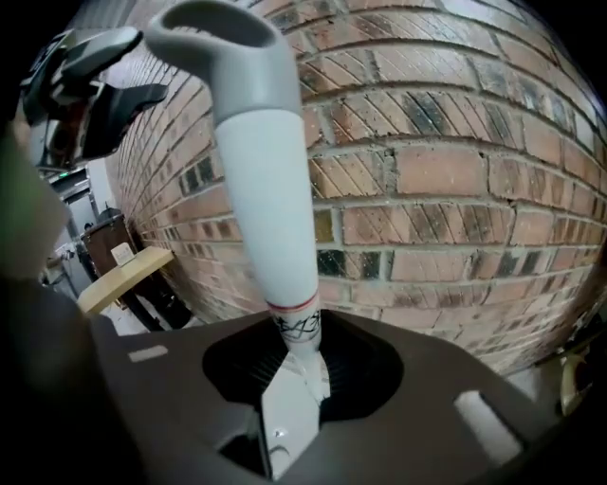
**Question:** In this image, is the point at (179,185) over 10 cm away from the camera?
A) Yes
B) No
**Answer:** A

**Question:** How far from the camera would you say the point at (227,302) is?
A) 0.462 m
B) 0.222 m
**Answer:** A

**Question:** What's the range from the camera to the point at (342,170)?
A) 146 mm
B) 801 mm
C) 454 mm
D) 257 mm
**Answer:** A

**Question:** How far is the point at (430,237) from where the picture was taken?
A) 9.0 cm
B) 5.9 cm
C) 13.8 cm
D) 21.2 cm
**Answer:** C

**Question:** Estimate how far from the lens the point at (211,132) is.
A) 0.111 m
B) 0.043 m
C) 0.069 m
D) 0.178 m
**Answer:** D

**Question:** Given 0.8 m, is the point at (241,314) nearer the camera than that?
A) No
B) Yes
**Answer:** B

